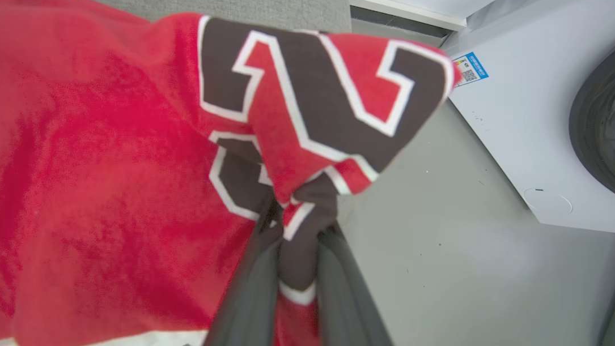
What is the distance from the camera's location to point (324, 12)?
0.209 meters

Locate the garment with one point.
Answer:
(73, 173)

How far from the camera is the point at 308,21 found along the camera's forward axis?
20.0cm

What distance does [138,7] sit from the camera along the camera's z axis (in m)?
0.144

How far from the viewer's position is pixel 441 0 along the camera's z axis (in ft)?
1.955

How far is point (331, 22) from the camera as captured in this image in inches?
8.37

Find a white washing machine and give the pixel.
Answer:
[544, 122]

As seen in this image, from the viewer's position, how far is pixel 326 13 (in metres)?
0.210

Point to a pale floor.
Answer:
(454, 291)
